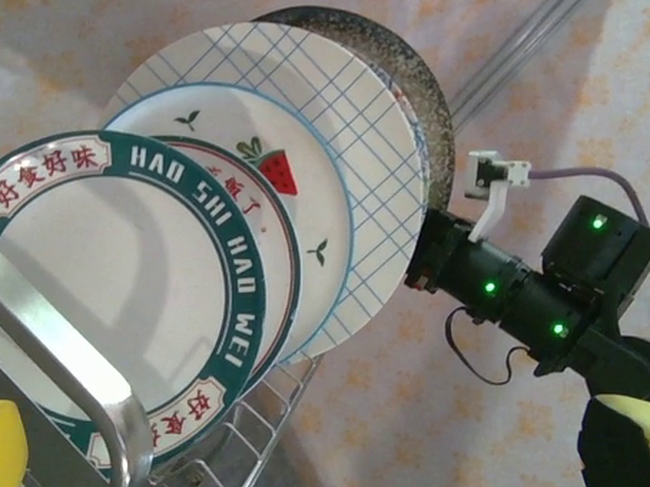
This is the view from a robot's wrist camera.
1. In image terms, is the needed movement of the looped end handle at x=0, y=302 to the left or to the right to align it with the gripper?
right
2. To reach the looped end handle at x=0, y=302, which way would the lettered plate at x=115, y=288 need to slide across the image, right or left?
left
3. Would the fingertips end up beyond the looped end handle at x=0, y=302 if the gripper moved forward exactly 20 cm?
Yes.
